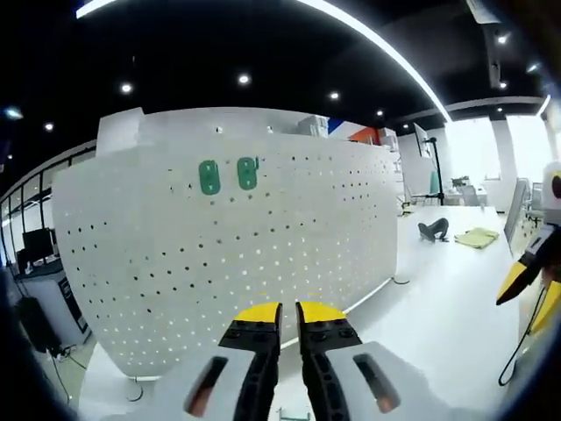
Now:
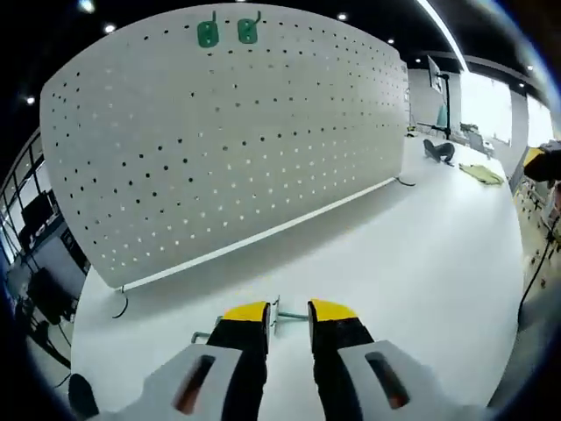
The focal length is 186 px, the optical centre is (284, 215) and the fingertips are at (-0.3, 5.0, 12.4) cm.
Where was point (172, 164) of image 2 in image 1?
[180, 287]
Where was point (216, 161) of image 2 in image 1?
[221, 287]
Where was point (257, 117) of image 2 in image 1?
[257, 247]
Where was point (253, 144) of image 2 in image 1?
[254, 272]
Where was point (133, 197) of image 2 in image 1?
[144, 307]
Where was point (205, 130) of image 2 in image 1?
[210, 261]
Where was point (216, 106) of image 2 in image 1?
[217, 239]
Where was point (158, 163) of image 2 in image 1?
[167, 284]
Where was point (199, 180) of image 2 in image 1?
[205, 303]
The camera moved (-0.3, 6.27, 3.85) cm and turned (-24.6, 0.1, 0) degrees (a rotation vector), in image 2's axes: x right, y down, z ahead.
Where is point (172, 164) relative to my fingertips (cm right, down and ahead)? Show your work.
In image 1: (180, 287)
Lens distortion: too large to triangulate
Depth ≈ 18.7 cm
Right of the camera ≈ -13.5 cm
Down from the camera ≈ -6.1 cm
Offset = (right, down, depth) − fingertips = (-13.5, -6.1, 18.7) − (-0.3, 5.0, 12.4) = (-13.2, -11.1, 6.3) cm
Between the fingers? no
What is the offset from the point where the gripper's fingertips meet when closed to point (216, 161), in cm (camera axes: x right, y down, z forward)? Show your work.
In image 1: (221, 287)
Lens distortion: too large to triangulate
Depth ≈ 21.5 cm
Right of the camera ≈ -8.5 cm
Down from the camera ≈ -6.7 cm
Offset = (right, down, depth) − fingertips = (-8.5, -6.7, 21.5) − (-0.3, 5.0, 12.4) = (-8.2, -11.7, 9.1) cm
Between the fingers? no
